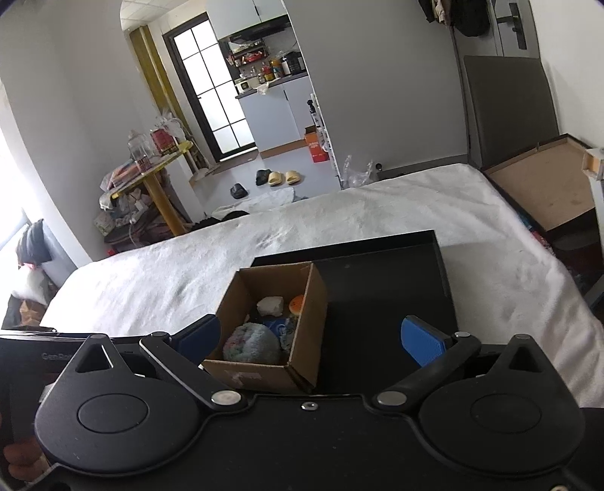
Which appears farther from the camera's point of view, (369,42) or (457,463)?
(369,42)

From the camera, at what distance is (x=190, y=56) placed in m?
2.39

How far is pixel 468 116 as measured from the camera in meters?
1.35

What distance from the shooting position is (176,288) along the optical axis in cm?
67.4

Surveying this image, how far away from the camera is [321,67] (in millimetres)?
1279

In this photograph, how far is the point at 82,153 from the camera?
1290 mm

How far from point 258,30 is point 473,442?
2.97m

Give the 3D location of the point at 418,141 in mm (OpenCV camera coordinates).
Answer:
(645, -641, 1497)

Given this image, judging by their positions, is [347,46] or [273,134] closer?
[347,46]

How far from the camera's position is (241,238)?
0.77 m

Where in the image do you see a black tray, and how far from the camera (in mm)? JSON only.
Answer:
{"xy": [381, 279], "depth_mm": 481}

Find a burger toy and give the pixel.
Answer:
[296,304]

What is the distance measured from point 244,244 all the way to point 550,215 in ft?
2.50

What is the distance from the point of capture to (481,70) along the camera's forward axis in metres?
0.58

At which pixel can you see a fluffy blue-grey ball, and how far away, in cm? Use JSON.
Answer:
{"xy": [250, 344], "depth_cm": 36.3}

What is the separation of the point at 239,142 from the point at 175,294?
2.81 m

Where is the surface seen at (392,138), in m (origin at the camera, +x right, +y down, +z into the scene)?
(0.479, -0.642, 1.498)

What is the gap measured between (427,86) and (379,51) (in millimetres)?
335

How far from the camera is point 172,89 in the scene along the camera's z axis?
2576 millimetres

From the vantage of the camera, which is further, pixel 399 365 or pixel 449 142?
pixel 449 142

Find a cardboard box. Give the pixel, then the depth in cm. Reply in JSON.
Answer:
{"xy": [261, 373], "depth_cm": 31.7}
